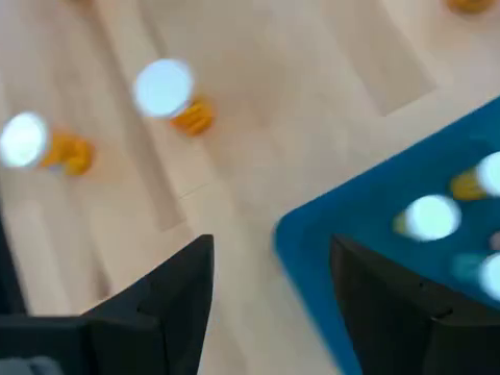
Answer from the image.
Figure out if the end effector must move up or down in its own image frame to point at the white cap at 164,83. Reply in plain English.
In image space, the end effector points at the white cap at 164,83 after moving up.

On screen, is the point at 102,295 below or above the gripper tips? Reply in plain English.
In the picture, the point at 102,295 is below the gripper tips.

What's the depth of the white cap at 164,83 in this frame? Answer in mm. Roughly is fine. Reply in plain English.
The picture puts the white cap at 164,83 at a depth of 251 millimeters.

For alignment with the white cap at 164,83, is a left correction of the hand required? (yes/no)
yes

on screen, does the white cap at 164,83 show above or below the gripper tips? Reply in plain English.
The white cap at 164,83 appears above the gripper tips in the picture.

